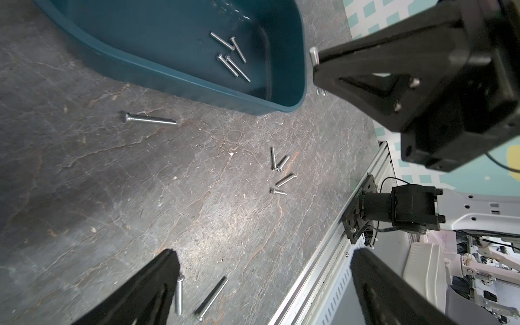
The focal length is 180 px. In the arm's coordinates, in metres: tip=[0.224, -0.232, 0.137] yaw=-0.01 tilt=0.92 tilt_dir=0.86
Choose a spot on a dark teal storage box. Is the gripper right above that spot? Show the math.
Dark teal storage box: pixel (145, 42)
Where the gripper would land: (185, 228)
Offset right in the image ≈ -0.053 m
Offset up in the image ≈ 0.167 m
Image right, in the arm's axes = (cos(yaw), sin(yaw)) = (cos(-0.01), sin(-0.01)) = (1.000, -0.010)
Image up, in the arm's axes = (-sin(yaw), cos(yaw)) = (0.010, 1.000)
Move = offset right × image right + offset up × image up = -0.053 × (1.000, -0.010) + 0.167 × (0.010, 1.000) = (-0.051, 0.168) m
Target = tip + move = (0.224, -0.232) + (-0.051, 0.168) = (0.173, -0.064) m
Length of the move = √((-0.051)² + 0.168²) = 0.176 m
Lined up (within 0.02 m)? 0.176 ≥ 0.02, so no
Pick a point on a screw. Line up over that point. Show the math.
Screw: pixel (129, 116)
Where the gripper would land: (185, 228)
Offset right in the image ≈ -0.058 m
Offset up in the image ≈ 0.095 m
Image right, in the arm's axes = (cos(yaw), sin(yaw)) = (cos(-0.01), sin(-0.01)) = (1.000, -0.010)
Image up, in the arm's axes = (-sin(yaw), cos(yaw)) = (0.010, 1.000)
Move = offset right × image right + offset up × image up = -0.058 × (1.000, -0.010) + 0.095 × (0.010, 1.000) = (-0.057, 0.096) m
Target = tip + move = (0.224, -0.232) + (-0.057, 0.096) = (0.167, -0.136) m
Length of the move = √((-0.057)² + 0.096²) = 0.112 m
Already lined up (within 0.02 m)? 0.112 ≥ 0.02, so no
